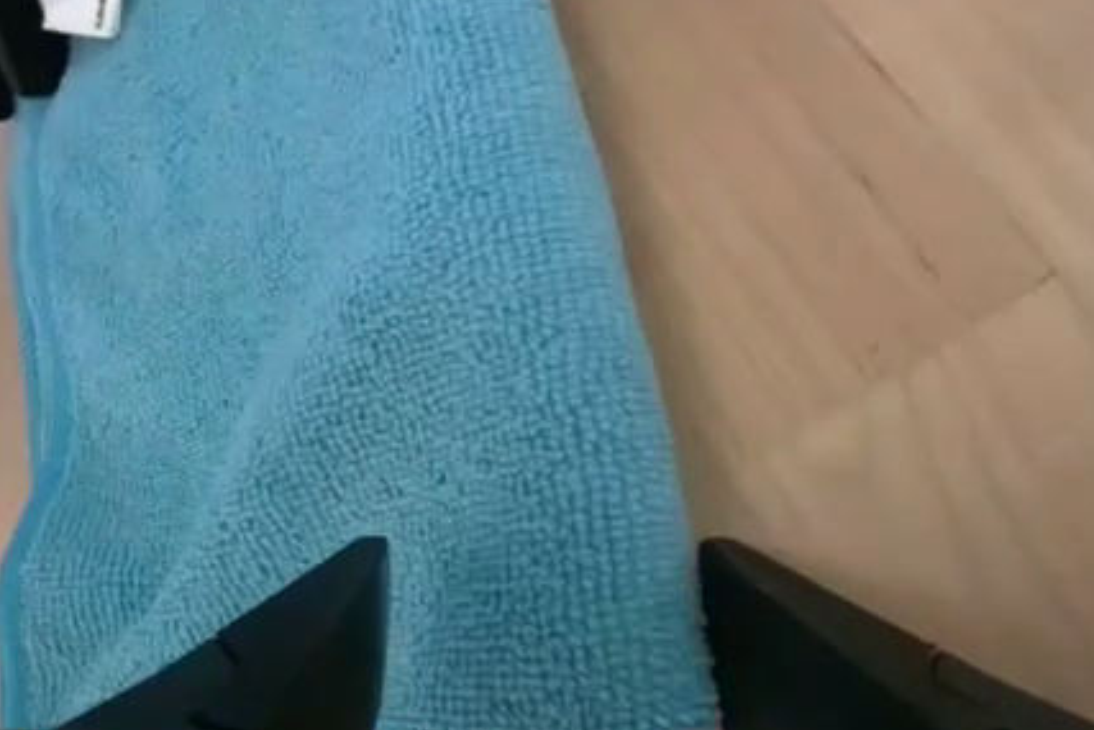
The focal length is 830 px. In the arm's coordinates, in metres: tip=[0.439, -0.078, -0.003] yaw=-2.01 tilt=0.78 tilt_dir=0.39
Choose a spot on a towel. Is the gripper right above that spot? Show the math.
Towel: at (334, 341)
Going straight down, the gripper lands at: (552, 582)
Offset right in the image ≈ -0.034 m
Offset up in the image ≈ 0.037 m
Image right, in the arm's axes = (cos(yaw), sin(yaw)) = (cos(-2.01), sin(-2.01)) = (-0.425, -0.905)
Image up, in the arm's axes = (-sin(yaw), cos(yaw)) = (0.905, -0.425)
Move = offset right × image right + offset up × image up = -0.034 × (-0.425, -0.905) + 0.037 × (0.905, -0.425) = (0.048, 0.015) m
Target = tip + move = (0.439, -0.078) + (0.048, 0.015) = (0.487, -0.063) m
Distance to move = √(0.048² + 0.015²) = 0.050 m
Lined up (within 0.02 m)? 0.050 ≥ 0.02, so no
